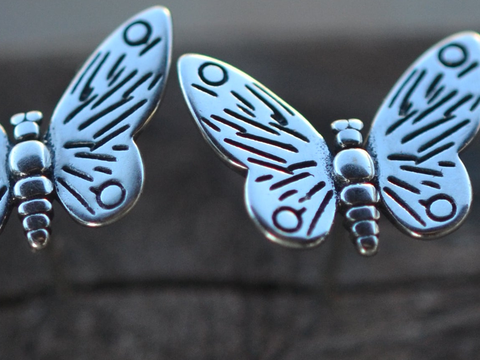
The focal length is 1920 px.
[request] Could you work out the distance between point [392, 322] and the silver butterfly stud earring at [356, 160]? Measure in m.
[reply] Estimated: 0.007 m.
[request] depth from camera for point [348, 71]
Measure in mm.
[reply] Approximately 93 mm.
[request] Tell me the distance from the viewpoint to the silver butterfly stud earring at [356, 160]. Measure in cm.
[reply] Maybe 8.1 cm.
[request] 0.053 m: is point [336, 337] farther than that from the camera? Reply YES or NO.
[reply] YES.
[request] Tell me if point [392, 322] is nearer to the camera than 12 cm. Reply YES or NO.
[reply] YES.
